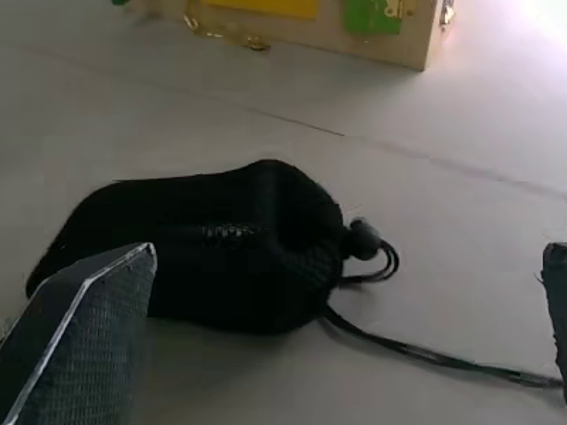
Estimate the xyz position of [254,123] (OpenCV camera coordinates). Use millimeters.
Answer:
(-21, -64, 406)

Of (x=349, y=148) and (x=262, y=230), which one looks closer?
(x=262, y=230)

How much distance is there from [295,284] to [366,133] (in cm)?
19.6

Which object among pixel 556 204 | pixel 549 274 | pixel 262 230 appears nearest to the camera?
pixel 549 274

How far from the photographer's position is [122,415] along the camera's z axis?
3.30 inches

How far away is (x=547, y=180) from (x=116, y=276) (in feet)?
1.117

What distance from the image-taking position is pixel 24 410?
0.194 ft

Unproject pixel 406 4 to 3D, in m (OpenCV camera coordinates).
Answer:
(0.094, -0.159, 0.421)

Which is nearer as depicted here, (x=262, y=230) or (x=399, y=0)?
(x=262, y=230)

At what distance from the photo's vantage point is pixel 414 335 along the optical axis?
252 mm

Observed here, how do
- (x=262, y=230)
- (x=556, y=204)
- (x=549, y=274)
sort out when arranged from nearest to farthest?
(x=549, y=274)
(x=262, y=230)
(x=556, y=204)

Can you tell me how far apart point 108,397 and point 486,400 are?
188 mm

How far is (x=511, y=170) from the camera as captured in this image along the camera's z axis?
1.207 ft

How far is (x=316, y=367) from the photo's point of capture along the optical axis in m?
0.238

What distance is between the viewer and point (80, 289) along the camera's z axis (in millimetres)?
74

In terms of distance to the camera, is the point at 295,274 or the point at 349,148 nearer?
the point at 295,274

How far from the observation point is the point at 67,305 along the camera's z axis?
7.1 cm

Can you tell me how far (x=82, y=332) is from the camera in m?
0.072

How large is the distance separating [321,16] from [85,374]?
16.71 inches

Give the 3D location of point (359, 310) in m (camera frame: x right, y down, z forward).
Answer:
(0.036, 0.047, 0.264)

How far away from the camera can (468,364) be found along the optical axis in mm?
237

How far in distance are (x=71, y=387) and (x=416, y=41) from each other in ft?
1.400
